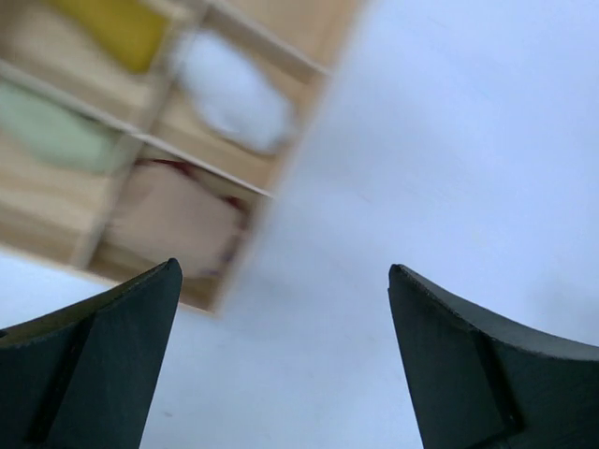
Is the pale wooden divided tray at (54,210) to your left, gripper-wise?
Yes
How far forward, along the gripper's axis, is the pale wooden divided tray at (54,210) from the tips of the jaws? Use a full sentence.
The remaining forward travel before the fingers are even with the pale wooden divided tray at (54,210) is 10.2 centimeters.
